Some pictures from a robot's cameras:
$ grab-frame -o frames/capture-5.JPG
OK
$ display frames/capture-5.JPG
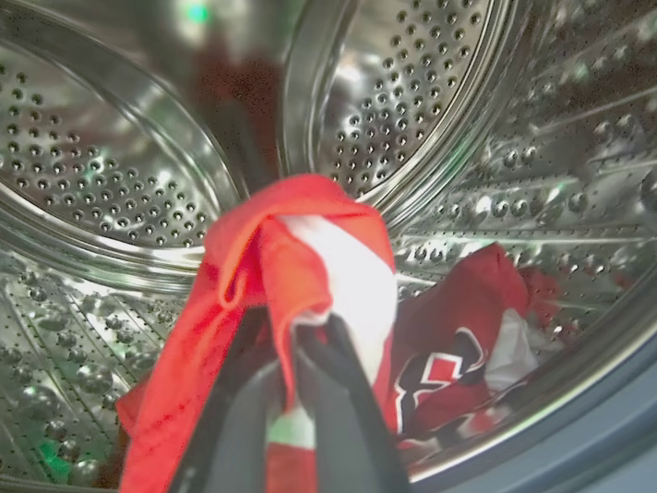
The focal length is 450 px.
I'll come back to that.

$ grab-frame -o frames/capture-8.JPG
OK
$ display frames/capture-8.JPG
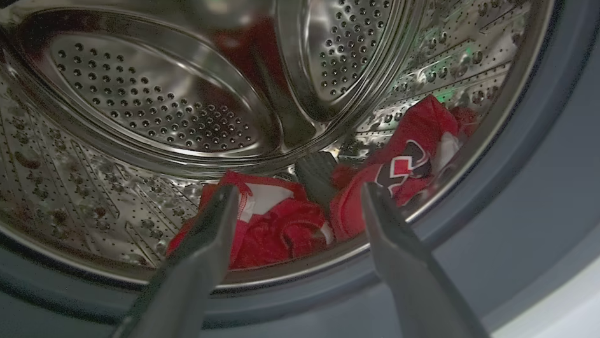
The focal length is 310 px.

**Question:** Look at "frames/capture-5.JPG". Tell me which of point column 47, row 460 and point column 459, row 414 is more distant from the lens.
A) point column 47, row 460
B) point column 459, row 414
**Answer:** B

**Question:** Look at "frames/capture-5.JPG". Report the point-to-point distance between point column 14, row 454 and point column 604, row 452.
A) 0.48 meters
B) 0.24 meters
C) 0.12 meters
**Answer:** B

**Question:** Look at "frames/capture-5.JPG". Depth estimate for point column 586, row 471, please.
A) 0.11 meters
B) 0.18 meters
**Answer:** B

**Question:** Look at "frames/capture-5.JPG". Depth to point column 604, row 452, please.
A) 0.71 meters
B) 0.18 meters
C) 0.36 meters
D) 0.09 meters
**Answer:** B

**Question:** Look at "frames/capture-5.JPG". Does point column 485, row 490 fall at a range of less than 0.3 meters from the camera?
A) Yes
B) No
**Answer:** A

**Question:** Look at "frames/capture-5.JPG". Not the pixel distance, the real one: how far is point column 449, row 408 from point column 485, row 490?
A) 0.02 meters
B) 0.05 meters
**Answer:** B

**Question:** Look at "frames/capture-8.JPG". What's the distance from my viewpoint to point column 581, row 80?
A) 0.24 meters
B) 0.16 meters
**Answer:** B

